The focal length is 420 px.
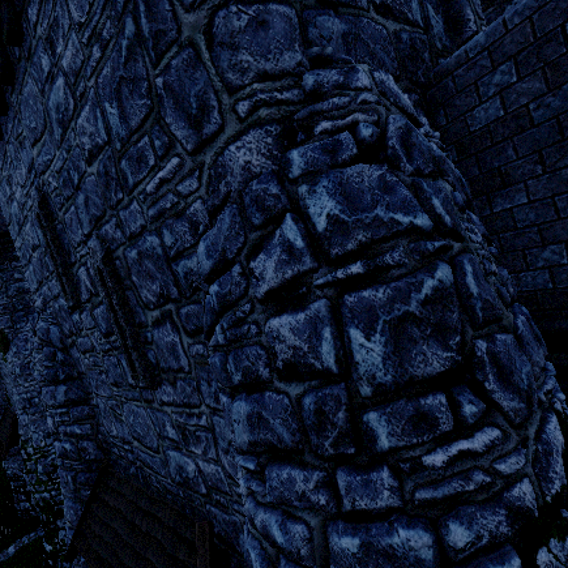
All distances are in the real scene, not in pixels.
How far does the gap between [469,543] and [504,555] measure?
0.79ft

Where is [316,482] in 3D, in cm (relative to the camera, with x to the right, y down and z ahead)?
(21, 127, 265)

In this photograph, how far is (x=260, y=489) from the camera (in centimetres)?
316

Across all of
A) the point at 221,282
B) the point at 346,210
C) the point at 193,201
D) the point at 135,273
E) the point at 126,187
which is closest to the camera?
the point at 346,210

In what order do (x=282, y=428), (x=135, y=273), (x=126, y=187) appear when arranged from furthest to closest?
(x=135, y=273)
(x=126, y=187)
(x=282, y=428)

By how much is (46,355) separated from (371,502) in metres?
8.71

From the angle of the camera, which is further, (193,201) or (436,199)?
(193,201)

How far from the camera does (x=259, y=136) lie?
9.56 ft

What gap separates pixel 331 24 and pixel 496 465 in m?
3.33

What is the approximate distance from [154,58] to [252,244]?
6.11ft

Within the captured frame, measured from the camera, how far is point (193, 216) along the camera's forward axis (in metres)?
3.68

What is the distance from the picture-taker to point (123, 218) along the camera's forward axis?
191 inches

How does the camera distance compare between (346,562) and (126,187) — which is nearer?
(346,562)

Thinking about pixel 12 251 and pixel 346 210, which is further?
pixel 12 251

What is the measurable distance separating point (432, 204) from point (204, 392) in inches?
121

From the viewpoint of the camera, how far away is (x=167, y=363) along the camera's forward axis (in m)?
5.00

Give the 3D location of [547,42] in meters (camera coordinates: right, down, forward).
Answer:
(1.91, -1.74, 2.98)

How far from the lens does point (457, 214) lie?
9.07 ft

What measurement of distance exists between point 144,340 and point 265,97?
3.60 metres

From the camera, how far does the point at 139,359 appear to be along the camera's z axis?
5.47 meters

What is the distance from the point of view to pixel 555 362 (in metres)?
3.68

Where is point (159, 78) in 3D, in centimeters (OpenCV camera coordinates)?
(-102, -168, 351)

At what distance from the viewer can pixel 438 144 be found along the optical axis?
3.36 m
